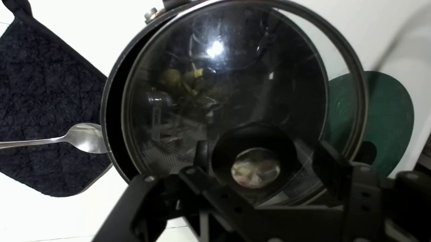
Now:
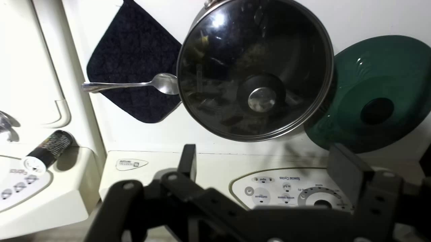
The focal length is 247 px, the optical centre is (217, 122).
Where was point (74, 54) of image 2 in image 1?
out of view
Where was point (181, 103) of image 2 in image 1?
[112, 165]
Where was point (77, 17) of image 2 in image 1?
out of view
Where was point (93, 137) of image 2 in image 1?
out of view
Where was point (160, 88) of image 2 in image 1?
[79, 144]
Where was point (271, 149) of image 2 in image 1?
hidden
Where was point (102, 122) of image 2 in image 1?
out of view
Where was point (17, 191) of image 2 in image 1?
out of view
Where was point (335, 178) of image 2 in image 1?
on the gripper
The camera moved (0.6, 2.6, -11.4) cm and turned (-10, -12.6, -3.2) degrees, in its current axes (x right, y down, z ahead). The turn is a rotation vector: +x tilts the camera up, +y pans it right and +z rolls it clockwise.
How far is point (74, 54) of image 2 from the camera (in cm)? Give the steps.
Same point in image 1: out of view, so can't triangulate
Depth ≈ 40.9 cm
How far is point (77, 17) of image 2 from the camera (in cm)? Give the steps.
Same point in image 1: out of view, so can't triangulate
Depth ≈ 37.5 cm
